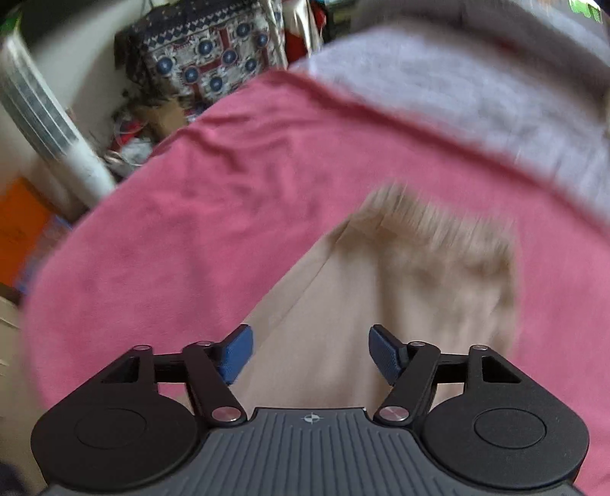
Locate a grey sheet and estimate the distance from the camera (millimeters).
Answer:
(457, 88), 359 millimeters

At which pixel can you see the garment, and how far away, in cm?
(381, 312), 19.5 cm

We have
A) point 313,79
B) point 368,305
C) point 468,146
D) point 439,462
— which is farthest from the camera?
point 313,79

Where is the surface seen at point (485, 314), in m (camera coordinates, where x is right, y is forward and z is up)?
(0.135, 0.191, -0.040)

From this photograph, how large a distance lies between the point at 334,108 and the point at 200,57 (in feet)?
3.342

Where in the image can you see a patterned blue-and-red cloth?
[206,61]

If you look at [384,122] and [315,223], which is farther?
[384,122]

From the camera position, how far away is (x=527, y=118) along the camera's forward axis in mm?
331

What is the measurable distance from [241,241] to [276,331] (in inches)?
3.26

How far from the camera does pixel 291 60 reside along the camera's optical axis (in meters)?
1.229

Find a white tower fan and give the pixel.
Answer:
(41, 118)

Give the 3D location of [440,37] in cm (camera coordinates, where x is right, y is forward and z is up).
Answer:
(31.2, 48.0, 54.8)

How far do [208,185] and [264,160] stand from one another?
0.062 meters

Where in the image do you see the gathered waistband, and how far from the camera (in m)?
(431,221), 0.225 m

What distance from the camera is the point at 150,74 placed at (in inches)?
31.08

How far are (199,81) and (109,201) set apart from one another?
3.438 feet

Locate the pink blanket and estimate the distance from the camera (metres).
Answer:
(209, 210), 0.249 metres

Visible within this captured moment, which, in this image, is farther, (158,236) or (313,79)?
(313,79)

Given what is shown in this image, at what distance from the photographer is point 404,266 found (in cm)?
21.1

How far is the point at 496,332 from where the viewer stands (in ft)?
0.605

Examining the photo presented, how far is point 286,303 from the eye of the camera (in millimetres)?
205

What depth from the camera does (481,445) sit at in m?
0.041

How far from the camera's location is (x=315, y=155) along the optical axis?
27.7 centimetres
